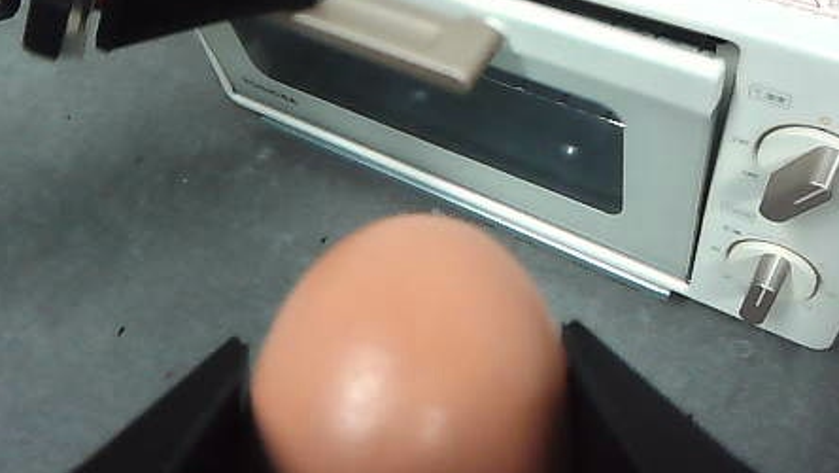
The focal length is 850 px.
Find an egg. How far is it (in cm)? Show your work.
Position in the image: (409, 381)
Edge pixels: (252, 410), (562, 415)
Size in pixels = sqrt((562 - 252)**2 + (415 - 410)**2) = 310 px
Real size ~ 3.6 cm
Depth = focal length * real size / size in pixels = 850 * 3.6 / 310 = 9.9 cm
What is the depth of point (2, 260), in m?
0.527
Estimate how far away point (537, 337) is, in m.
0.101
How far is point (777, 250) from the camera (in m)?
0.343
